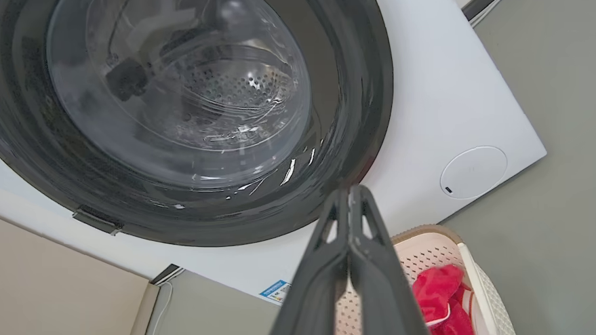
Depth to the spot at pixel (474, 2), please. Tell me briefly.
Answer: Somewhere near 0.767 m.
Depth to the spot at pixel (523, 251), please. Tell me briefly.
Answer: Somewhere near 0.453 m.
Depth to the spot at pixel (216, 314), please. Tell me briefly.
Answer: Somewhere near 1.041 m.
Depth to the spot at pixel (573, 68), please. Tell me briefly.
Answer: Somewhere near 0.520 m.
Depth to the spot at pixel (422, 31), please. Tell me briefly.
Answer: Somewhere near 0.355 m.
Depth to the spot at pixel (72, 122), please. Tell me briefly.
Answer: Somewhere near 0.451 m.
